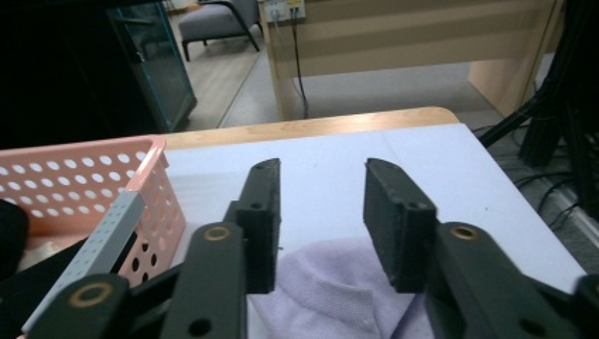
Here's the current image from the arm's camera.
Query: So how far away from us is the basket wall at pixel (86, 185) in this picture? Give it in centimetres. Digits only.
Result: 25
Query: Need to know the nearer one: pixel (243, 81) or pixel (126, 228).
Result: pixel (126, 228)
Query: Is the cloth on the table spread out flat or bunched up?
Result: The cloth is bunched up.
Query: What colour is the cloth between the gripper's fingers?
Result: Light purple
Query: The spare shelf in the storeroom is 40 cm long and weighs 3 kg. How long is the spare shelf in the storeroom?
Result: The spare shelf is 40 cm long.
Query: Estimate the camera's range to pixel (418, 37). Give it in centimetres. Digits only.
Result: 132
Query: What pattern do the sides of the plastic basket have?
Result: The sides have rows of rounded holes.
